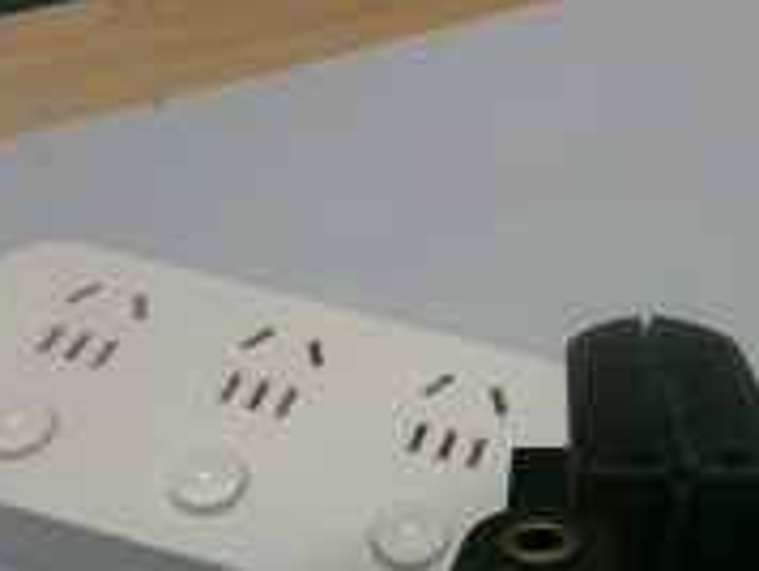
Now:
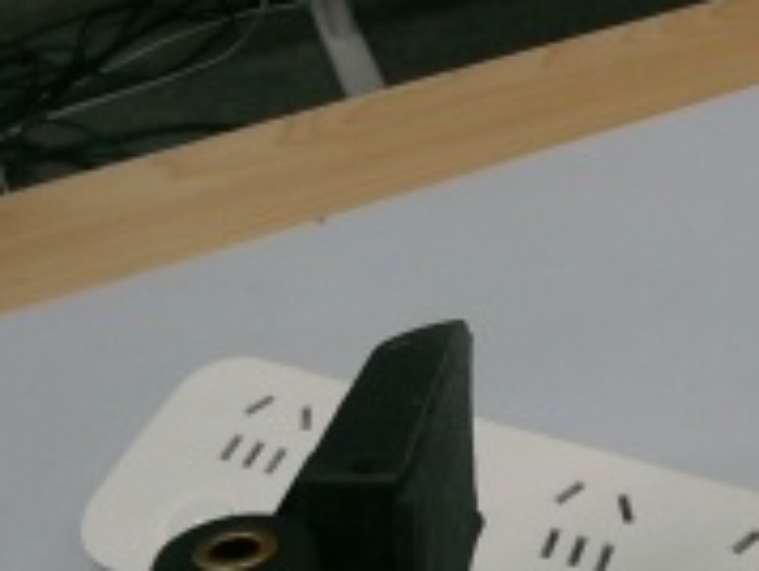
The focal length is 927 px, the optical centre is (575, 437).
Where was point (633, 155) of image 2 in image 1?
[502, 45]
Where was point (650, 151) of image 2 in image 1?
[520, 42]
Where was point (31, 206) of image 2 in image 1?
out of view
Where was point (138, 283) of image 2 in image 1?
out of view
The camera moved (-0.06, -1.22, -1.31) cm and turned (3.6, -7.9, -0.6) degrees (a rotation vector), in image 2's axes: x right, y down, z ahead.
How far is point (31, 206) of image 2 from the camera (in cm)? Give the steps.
In image 1: out of view, so can't triangulate
Depth ≈ 37.5 cm
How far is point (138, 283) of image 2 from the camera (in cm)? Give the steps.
In image 1: out of view, so can't triangulate
Depth ≈ 31.5 cm
